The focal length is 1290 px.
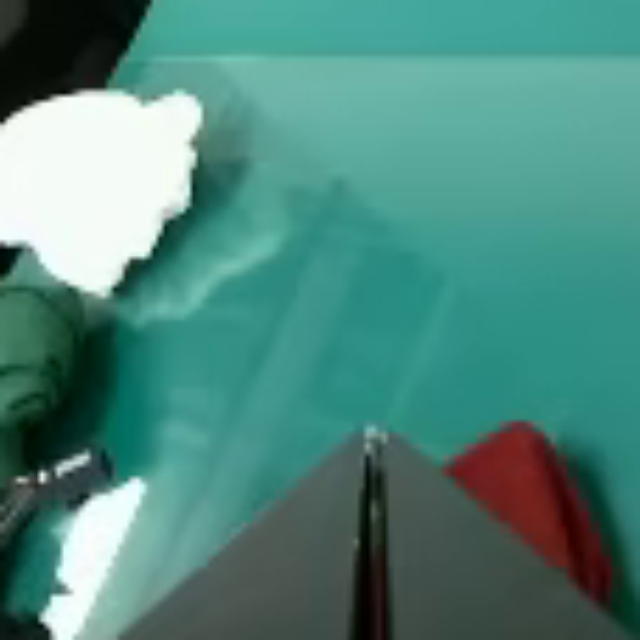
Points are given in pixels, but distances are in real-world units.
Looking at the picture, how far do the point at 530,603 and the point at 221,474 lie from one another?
750 millimetres

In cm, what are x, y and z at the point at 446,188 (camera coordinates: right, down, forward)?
(8.5, -8.9, 86.4)

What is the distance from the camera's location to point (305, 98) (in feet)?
3.264

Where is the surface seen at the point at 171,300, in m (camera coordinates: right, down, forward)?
(-0.113, -0.015, 0.973)

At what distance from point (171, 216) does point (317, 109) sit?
0.475 ft

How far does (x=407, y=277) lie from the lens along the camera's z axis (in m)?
0.848

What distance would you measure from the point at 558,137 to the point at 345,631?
0.740m

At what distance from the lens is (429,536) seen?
136 millimetres

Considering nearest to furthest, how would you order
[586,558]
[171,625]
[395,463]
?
1. [171,625]
2. [395,463]
3. [586,558]

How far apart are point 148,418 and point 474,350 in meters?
0.262

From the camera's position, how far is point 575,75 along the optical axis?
2.776 ft

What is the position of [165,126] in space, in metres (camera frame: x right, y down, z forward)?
(-0.125, -0.157, 1.034)

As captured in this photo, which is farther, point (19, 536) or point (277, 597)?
point (19, 536)

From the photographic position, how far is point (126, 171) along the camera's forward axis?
1.016m

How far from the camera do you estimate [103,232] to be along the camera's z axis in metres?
1.014

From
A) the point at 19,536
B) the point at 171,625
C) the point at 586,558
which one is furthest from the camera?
the point at 19,536

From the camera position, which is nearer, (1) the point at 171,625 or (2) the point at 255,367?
(1) the point at 171,625

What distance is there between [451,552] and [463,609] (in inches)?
0.49

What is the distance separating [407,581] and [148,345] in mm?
832

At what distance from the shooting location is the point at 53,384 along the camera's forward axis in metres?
0.951

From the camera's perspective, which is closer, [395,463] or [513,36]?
[395,463]

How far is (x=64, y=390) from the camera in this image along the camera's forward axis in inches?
38.03

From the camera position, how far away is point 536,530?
0.658 metres
